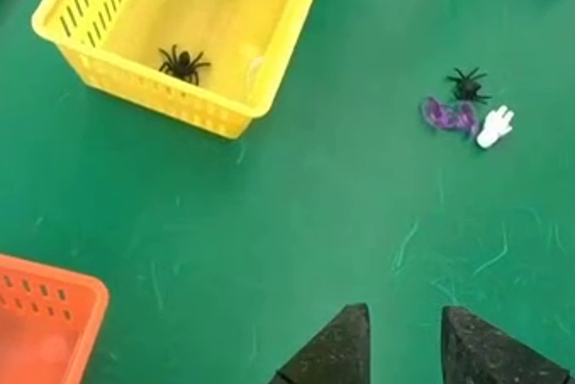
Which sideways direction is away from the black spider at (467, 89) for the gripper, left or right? left
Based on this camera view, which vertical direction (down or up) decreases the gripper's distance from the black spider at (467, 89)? up
